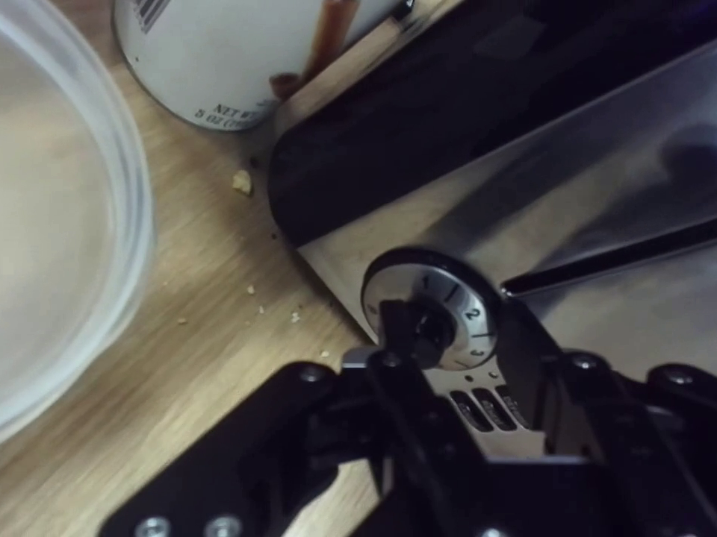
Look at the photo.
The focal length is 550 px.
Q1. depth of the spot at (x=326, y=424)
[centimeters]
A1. About 11.5cm from the camera.

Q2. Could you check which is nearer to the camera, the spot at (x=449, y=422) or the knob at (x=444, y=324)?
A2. The spot at (x=449, y=422), I think.

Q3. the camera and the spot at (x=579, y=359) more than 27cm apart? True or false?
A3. False

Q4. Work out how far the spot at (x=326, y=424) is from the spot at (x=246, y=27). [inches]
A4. approx 4.5in

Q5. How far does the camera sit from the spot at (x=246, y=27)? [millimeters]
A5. Looks like 158mm.

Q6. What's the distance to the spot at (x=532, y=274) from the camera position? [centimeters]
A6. The spot at (x=532, y=274) sits about 15.9cm away.

